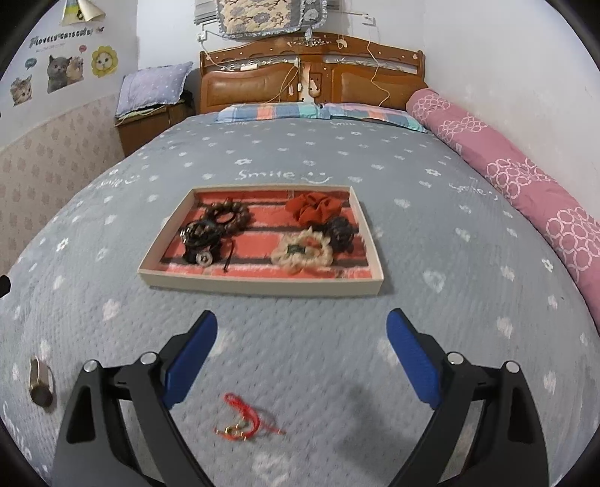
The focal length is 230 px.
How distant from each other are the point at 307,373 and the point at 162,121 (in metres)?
1.854

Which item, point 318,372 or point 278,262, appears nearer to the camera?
point 318,372

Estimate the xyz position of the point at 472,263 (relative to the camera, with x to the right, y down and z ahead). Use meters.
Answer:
(0.299, 0.030, 0.323)

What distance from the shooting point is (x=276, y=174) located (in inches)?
22.28

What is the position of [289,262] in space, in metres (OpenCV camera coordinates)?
(-0.016, 0.022, 0.312)

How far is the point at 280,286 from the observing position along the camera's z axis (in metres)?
0.271

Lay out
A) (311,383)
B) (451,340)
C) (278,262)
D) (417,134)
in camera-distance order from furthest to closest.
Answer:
(417,134) → (278,262) → (451,340) → (311,383)

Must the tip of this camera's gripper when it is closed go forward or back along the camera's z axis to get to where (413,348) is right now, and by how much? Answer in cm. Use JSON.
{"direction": "back", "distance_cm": 4.7}

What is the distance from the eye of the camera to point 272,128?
994 mm

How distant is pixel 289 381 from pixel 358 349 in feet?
0.272

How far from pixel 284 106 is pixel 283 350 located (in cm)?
137.0

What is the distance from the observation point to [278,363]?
22.0cm

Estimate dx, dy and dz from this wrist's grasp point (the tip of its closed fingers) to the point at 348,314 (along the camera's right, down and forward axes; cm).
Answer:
(5.6, 4.7, 13.8)

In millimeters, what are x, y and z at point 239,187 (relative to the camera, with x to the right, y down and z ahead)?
(-123, -117, 443)

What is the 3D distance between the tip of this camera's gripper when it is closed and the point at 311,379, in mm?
127

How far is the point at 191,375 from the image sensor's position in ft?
0.241

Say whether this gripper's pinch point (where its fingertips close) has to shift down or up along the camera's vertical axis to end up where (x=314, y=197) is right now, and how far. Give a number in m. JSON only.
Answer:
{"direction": "up", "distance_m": 0.119}

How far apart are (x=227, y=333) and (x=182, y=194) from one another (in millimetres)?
397

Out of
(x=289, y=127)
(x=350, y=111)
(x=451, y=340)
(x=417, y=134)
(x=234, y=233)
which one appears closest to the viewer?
(x=451, y=340)

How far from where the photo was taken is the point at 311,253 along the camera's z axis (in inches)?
12.63

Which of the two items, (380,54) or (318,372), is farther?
(380,54)

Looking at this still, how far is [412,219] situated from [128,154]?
7.099ft

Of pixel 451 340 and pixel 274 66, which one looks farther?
pixel 274 66

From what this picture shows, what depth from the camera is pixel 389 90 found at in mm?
1321

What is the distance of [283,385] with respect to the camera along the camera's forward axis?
0.202 m

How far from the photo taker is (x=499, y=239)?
37.2 cm

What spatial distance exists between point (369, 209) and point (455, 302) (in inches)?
9.82
